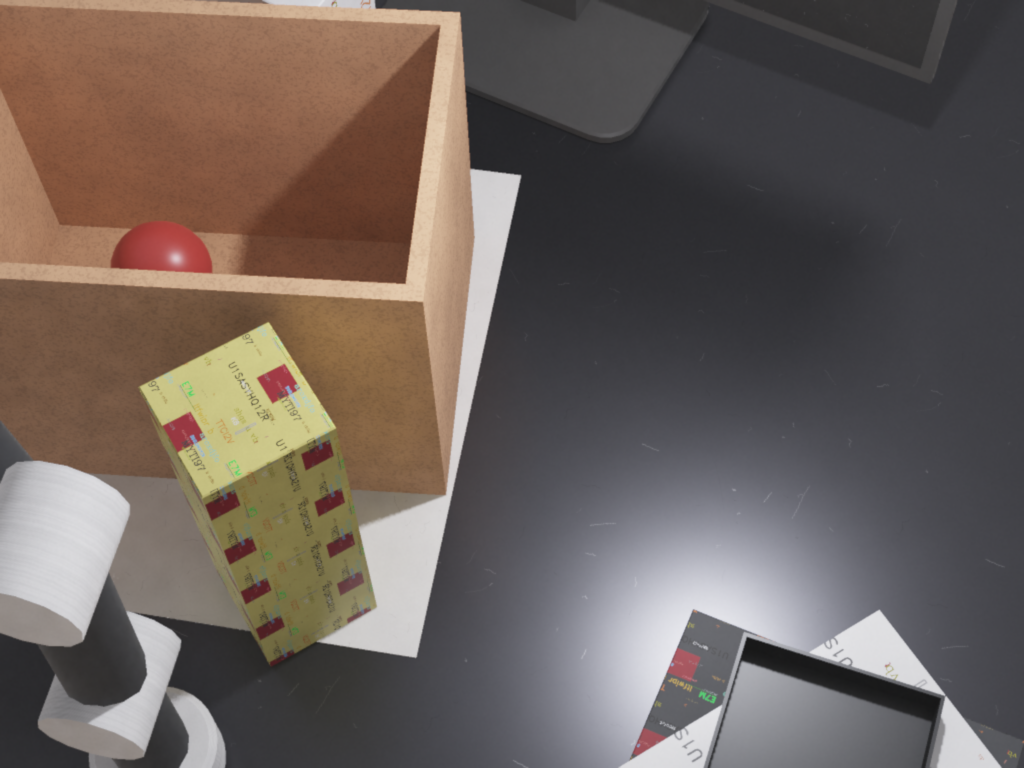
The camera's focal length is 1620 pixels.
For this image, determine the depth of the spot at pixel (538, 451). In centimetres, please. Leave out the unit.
103.3
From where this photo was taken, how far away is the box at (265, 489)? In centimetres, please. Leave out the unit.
79.6
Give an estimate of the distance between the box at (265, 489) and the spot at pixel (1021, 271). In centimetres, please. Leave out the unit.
57.0
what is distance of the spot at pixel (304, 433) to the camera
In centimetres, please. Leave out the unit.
78.6
